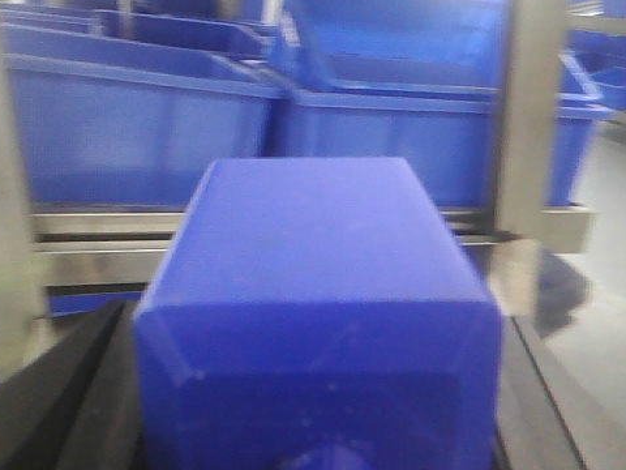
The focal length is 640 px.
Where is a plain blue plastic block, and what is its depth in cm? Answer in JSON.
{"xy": [318, 358], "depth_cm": 7.7}
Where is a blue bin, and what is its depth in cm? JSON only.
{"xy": [179, 34], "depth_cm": 117.3}
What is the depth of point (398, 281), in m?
0.080
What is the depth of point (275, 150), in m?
0.835
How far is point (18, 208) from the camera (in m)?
0.612
